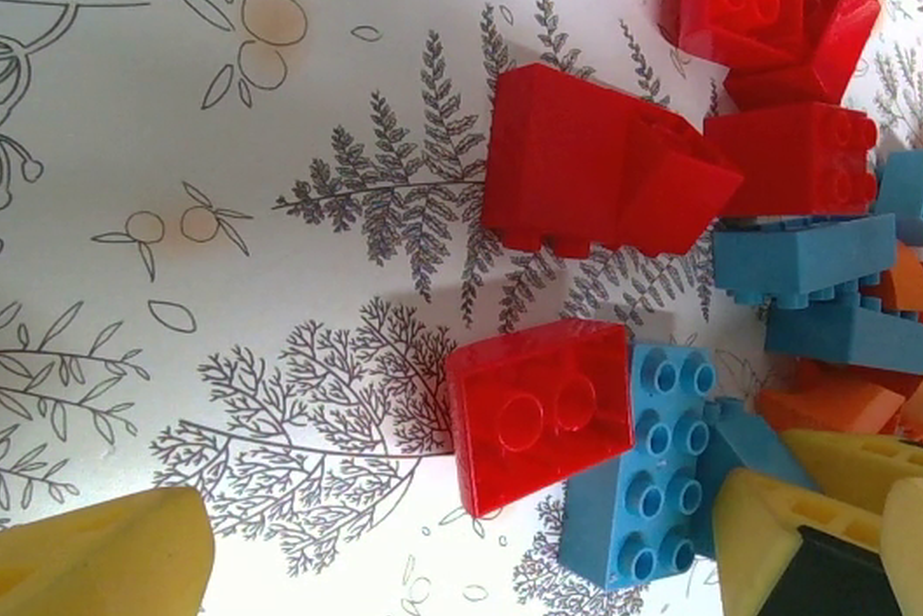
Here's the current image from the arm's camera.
(1) Straight-line distance, gripper fingertips to the red lego near (x=540, y=403)?
Solution: 5.8cm
(2) How far should you strafe to line up with the blue brick near (x=634, y=503)?
Solution: 2.4cm to the right
(3) What's the distance from my viewpoint to the blue brick near (x=634, y=503)?
Solution: 17.2cm
